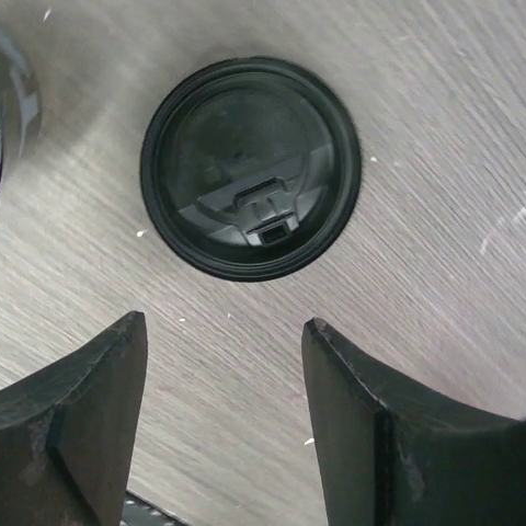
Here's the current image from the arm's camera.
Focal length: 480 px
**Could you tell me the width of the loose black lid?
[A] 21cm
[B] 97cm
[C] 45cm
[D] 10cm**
D

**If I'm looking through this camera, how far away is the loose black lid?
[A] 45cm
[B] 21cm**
B

